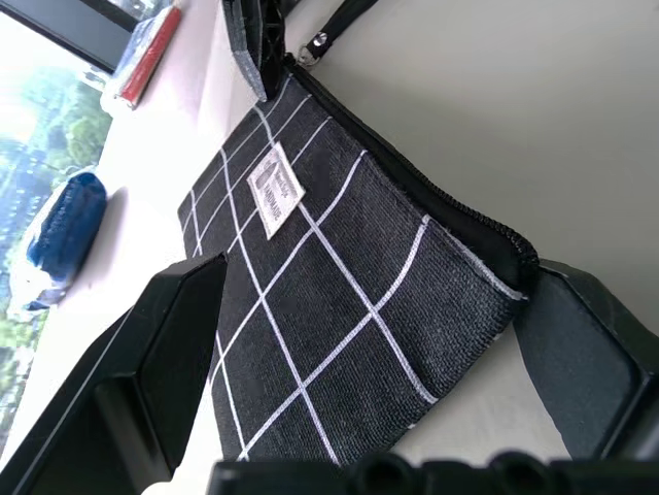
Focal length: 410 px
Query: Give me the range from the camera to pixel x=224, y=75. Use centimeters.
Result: 34.5
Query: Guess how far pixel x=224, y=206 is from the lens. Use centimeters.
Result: 20.9
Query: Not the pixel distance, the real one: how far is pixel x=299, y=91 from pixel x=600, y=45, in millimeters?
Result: 133
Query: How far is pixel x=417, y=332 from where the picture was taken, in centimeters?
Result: 10.3
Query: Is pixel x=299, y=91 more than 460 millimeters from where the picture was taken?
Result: Nope.
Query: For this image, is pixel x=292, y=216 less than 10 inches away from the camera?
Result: Yep.
